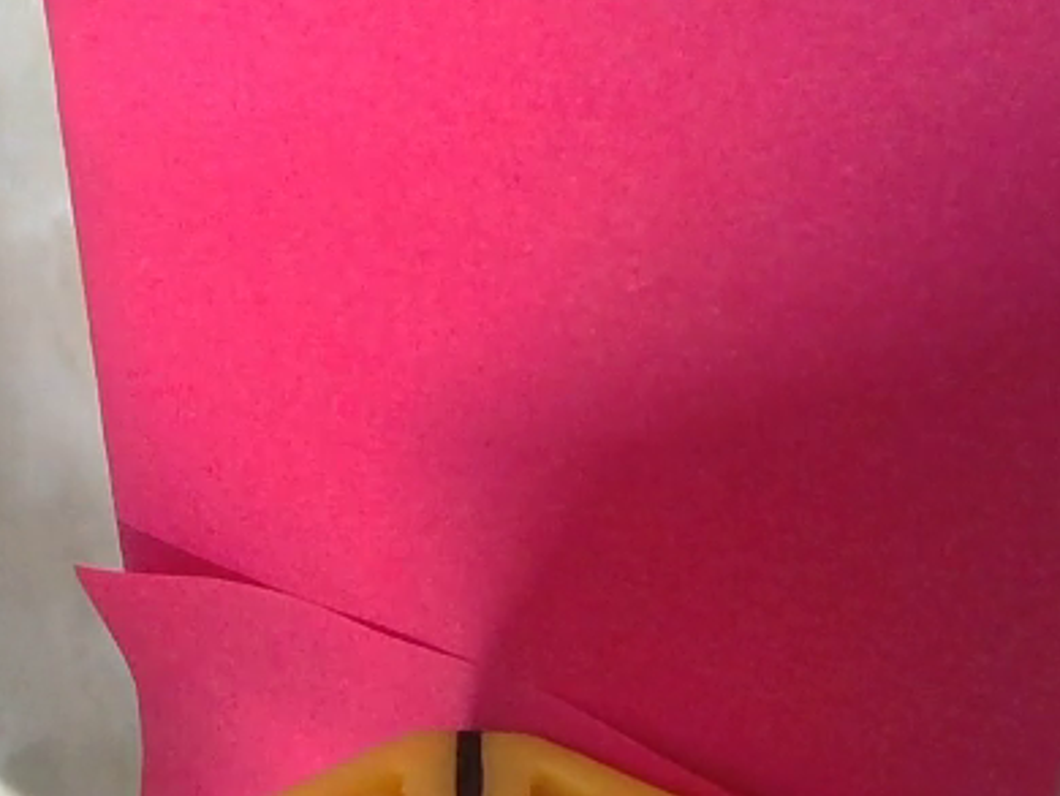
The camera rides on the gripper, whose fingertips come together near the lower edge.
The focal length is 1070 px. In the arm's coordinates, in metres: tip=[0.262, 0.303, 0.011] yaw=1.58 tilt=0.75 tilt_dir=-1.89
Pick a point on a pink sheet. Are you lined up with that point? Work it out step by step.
Pink sheet: pixel (634, 142)
Going straight down, the gripper lands at: (486, 779)
Error right in the picture ≈ 0.014 m
Error up in the picture ≈ 0.056 m
Picture right, in the arm's axes = (cos(yaw), sin(yaw)) = (cos(1.58), sin(1.58)) = (-0.009, 1.000)
Picture up, in the arm's axes = (-sin(yaw), cos(yaw)) = (-1.000, -0.009)
Move = error right * picture right + error up * picture up = 0.014 * (-0.009, 1.000) + 0.056 * (-1.000, -0.009) = (-0.056, 0.013) m
Target = tip + move = (0.262, 0.303) + (-0.056, 0.013) = (0.206, 0.316) m
Length of the move = sqrt((-0.056)^2 + 0.013^2) = 0.057 m
Lined up (within 0.02 m)? 0.057 >= 0.02, so no
